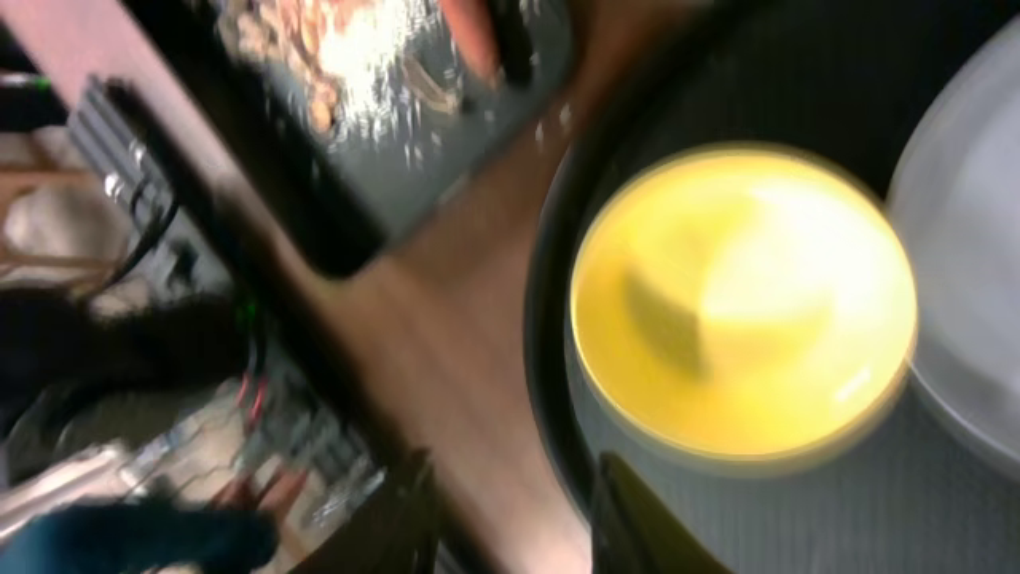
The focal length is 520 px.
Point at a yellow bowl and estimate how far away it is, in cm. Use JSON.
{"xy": [745, 297], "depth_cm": 23.2}
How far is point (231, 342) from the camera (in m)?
0.318
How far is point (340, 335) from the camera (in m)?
0.344
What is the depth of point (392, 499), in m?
0.072
